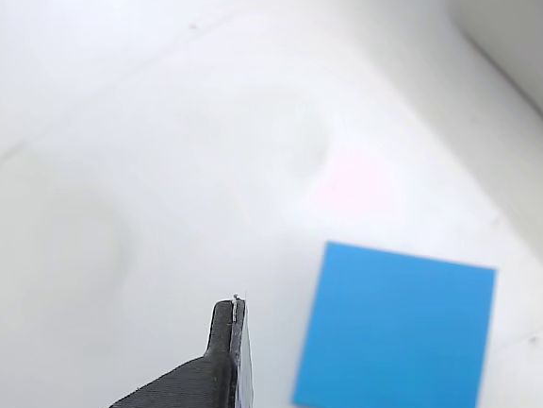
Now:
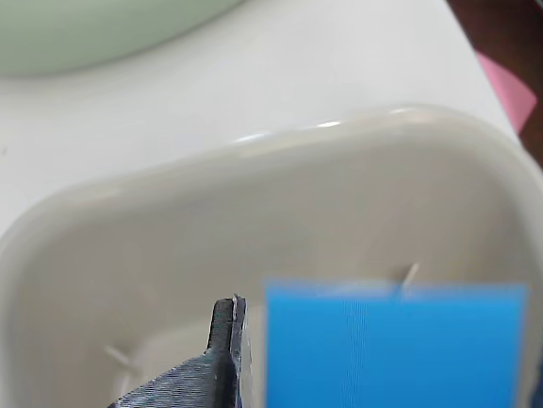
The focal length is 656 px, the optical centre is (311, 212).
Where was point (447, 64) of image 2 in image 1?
out of view
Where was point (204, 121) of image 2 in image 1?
out of view
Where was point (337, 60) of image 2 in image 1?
out of view
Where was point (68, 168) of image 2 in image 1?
out of view
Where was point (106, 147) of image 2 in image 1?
out of view
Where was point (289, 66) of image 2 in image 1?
out of view
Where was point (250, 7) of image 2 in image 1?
out of view
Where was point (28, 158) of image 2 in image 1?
out of view
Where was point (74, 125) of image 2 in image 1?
out of view
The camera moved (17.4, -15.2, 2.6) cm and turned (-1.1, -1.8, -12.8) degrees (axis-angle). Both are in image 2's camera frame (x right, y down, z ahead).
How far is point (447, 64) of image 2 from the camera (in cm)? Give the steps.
Same point in image 1: out of view, so can't triangulate
Depth by eye ≈ 32.8 cm
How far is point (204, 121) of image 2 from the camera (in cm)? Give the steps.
Same point in image 1: out of view, so can't triangulate
Depth by eye ≈ 31.0 cm
